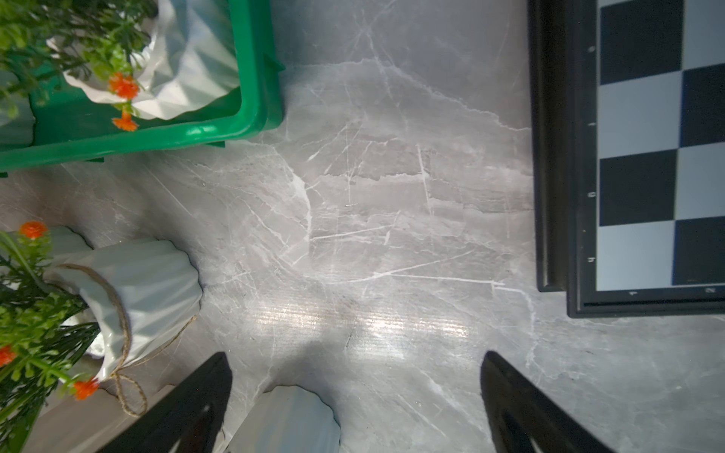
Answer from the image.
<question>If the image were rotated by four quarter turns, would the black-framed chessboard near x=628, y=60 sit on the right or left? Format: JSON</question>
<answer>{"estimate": "right"}</answer>
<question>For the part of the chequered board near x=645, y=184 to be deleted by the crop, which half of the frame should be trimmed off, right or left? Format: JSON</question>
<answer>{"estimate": "right"}</answer>
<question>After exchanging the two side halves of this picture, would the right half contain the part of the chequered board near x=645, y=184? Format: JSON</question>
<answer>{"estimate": "no"}</answer>
